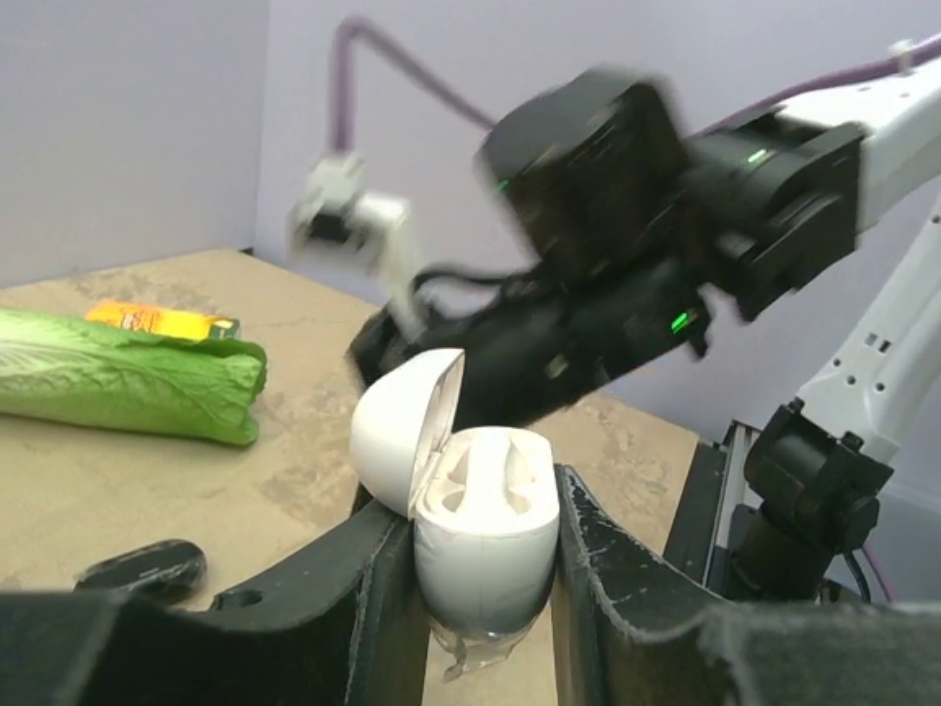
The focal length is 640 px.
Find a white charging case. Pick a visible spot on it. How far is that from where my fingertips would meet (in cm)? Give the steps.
Where the fingertips would meet: pixel (493, 483), depth ~ 14.8 cm
White charging case: pixel (477, 488), depth ~ 10.4 cm
Ahead = object depth - fingertip depth = 10.4 - 14.8 = -4.4 cm
Right of the fingertips ~ 0.0 cm
Down from the fingertips ~ -0.6 cm
Straight-line distance = sqrt(ahead**2 + right**2 + down**2) = sqrt((-4.4)**2 + 0.0**2 + (-0.6)**2) = 4.4 cm
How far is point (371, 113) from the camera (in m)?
0.816
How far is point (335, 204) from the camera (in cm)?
24.5
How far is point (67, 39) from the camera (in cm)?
61.5
